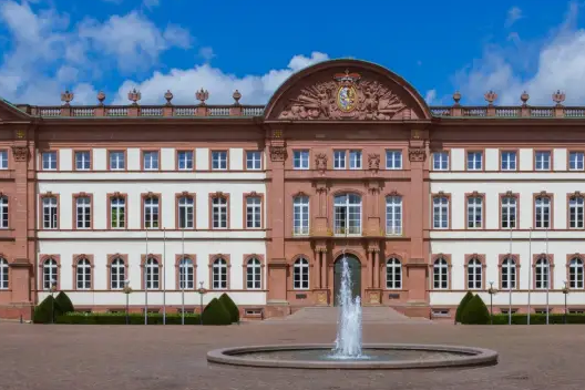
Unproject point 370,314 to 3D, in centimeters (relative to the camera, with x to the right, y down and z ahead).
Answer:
(499, 761, 6106)

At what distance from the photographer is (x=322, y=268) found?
213 feet

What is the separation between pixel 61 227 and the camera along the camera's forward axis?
67.1m

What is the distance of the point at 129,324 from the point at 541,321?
24.8m

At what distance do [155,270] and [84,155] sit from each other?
30.5ft

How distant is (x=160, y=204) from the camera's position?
66.8 metres

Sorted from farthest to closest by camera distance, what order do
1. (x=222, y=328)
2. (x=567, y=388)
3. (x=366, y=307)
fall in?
(x=366, y=307) > (x=222, y=328) > (x=567, y=388)

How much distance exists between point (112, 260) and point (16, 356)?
36.3 m

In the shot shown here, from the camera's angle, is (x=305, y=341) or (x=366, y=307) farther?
(x=366, y=307)

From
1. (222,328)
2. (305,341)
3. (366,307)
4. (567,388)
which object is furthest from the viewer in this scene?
(366,307)

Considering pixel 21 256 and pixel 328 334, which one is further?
pixel 21 256

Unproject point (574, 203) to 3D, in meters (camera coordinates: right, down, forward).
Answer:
(19.47, 0.56, 65.45)

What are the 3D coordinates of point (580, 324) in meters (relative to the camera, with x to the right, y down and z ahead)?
(16.94, 7.60, 55.65)

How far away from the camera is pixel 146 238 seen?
66.8 metres

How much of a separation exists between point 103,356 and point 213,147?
36.9 m

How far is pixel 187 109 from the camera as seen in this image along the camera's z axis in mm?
67846

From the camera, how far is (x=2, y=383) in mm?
22136

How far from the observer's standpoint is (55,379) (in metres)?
23.2

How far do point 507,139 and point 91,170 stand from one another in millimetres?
28803

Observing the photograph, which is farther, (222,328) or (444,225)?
(444,225)

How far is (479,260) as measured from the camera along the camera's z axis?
2592 inches

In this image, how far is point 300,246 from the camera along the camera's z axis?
65561mm

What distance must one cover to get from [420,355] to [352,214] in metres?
35.1
